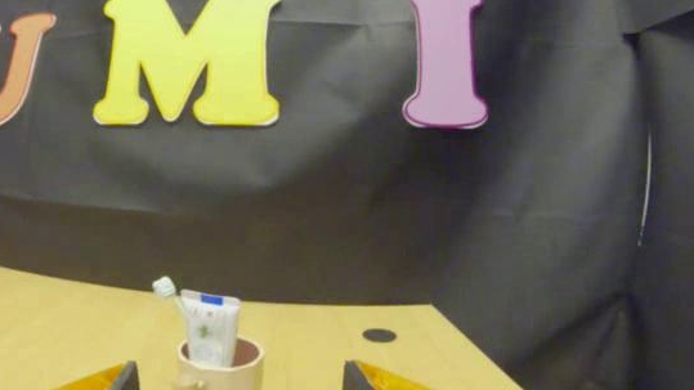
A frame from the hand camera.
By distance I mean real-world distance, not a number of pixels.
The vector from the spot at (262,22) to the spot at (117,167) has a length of 0.41 m.
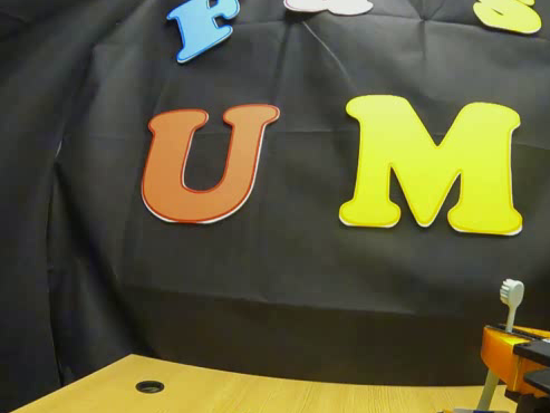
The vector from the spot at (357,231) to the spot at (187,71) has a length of 0.59 m.
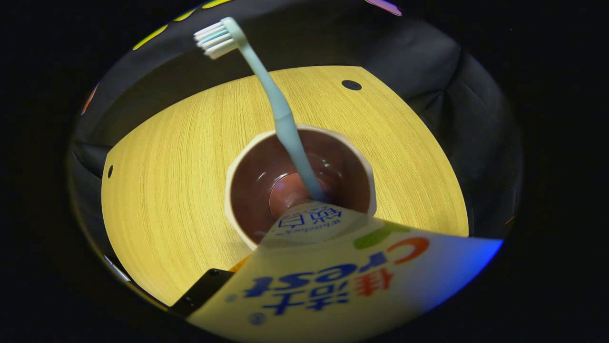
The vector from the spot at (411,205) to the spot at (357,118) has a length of 0.31 m.
